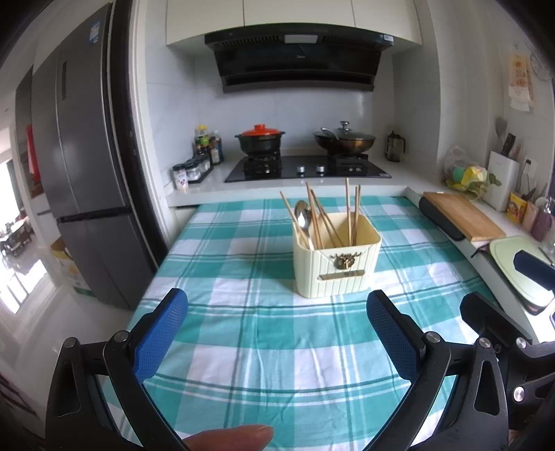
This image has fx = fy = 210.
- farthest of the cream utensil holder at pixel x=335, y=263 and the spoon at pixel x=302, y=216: the spoon
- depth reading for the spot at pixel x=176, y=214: 88.4 cm
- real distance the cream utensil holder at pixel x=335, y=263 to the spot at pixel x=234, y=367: 25.4 cm
